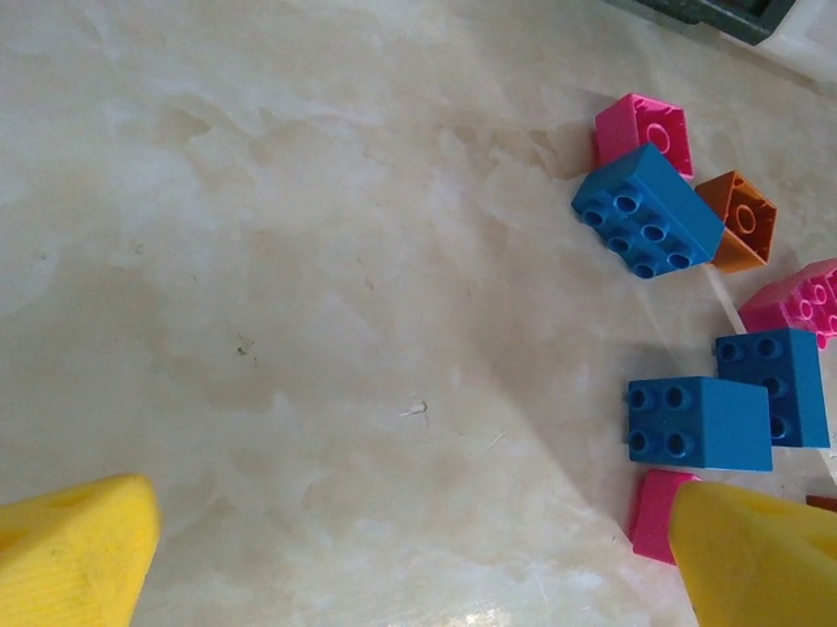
If every pixel's x is replaced by image width minus x, does the blue lego seen at 646,214 then sit to the left or right of the blue brick seen at 777,359?
=> right
For a person facing the camera, which one is on their left, the blue brick seen at 777,359 or the blue lego seen at 646,214?
=> the blue brick
If you scatter-plot the objects' pixel coordinates on matplotlib's default y-up axes without inverting them, which of the blue lego seen at 646,214 or the blue brick seen at 777,359 is plotted lower?
=> the blue lego
